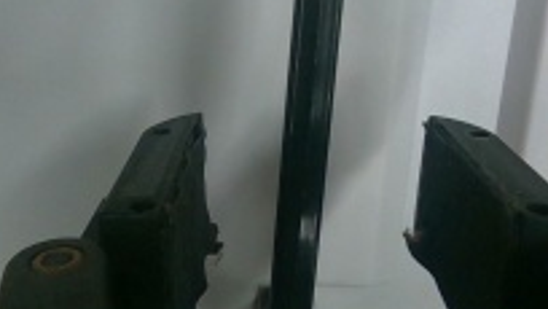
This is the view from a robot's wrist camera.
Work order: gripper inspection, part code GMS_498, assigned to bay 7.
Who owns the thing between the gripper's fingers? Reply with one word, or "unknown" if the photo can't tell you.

Unknown

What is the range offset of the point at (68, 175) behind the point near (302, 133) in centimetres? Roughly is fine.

6 cm behind.

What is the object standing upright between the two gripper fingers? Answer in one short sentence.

It is a shiny, dark pole or rod.

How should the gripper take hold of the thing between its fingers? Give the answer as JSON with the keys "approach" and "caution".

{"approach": "keep it centred between the fingers and close them evenly from both sides", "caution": "close slowly, as its smooth surface may slip"}

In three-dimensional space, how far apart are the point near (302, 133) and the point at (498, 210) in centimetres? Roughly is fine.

Roughly 3 cm.

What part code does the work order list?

Part code GMS_498

